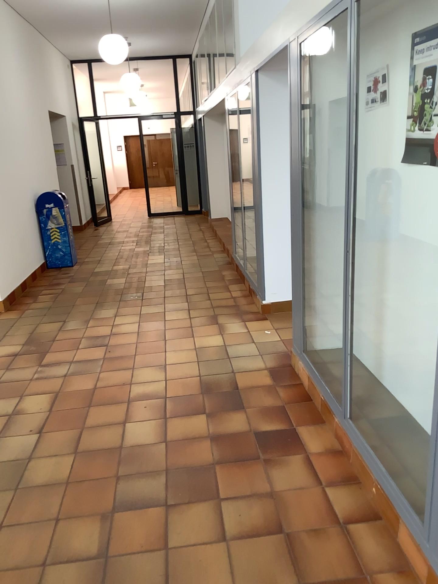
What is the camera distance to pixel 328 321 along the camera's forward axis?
11.4 ft

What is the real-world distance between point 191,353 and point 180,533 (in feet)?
6.13

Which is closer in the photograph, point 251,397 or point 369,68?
point 369,68

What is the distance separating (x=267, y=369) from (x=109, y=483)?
1.48 meters

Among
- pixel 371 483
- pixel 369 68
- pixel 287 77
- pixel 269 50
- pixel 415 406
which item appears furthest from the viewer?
pixel 269 50

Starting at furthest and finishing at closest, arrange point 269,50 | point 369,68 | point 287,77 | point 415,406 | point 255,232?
point 255,232 → point 269,50 → point 287,77 → point 369,68 → point 415,406

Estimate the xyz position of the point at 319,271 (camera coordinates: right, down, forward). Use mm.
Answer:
(706, -98, 3377)

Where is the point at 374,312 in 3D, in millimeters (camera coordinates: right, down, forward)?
(972, 168, 3020)

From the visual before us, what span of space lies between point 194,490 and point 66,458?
77cm

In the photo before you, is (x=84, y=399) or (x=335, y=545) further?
(x=84, y=399)

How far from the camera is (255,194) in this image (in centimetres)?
445

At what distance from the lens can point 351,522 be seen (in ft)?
6.81

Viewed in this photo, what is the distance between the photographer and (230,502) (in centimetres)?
223

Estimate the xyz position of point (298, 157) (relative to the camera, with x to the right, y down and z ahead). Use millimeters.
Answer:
(505, -801, 3031)

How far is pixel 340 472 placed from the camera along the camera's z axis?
2381mm

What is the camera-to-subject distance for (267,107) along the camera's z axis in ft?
13.7

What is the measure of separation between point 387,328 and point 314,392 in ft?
1.85

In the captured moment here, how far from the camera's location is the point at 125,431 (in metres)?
2.85

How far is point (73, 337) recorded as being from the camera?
14.1ft

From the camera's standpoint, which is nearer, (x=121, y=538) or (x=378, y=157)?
(x=121, y=538)

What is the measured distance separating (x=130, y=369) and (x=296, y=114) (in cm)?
214

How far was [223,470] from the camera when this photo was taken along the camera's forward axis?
2453 mm

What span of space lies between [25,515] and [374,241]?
7.85 feet
